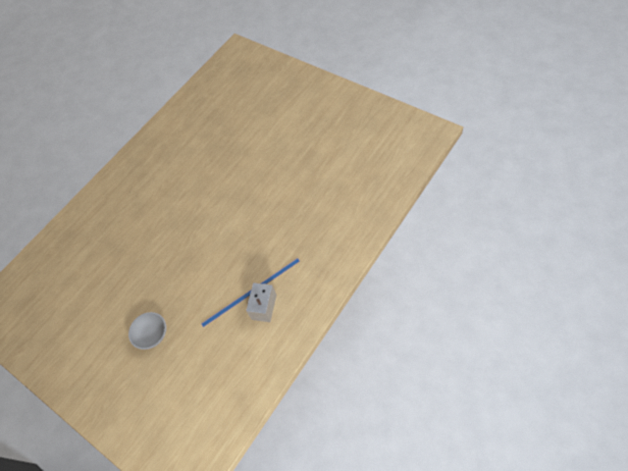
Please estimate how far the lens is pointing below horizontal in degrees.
60
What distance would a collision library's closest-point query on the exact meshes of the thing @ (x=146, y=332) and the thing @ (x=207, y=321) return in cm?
7.1
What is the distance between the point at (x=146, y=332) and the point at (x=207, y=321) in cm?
13.2
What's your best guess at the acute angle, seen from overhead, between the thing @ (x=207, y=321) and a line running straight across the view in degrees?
35
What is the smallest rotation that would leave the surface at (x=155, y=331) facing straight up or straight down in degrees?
2
